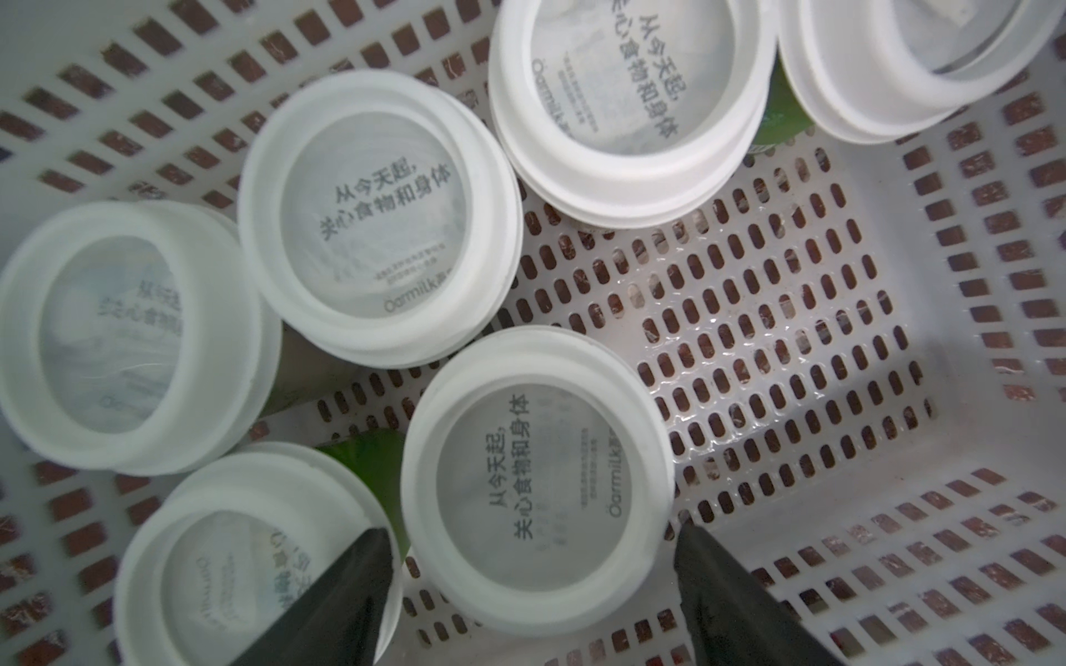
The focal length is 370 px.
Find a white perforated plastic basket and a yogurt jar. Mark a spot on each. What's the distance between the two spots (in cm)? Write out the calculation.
White perforated plastic basket: pixel (834, 322), depth: about 16.2 cm
Yogurt jar: pixel (538, 468), depth: about 9.6 cm
Offset in the image plane: about 13.5 cm
Depth offset = 16.2 - 9.6 = 6.6 cm
Total distance = sqrt(offset in the image plane^2 + depth offset^2) = sqrt(13.5^2 + 6.6^2) = 15.0 cm
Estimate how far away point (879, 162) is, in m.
0.155
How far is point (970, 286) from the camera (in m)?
0.145
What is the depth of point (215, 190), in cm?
12.6
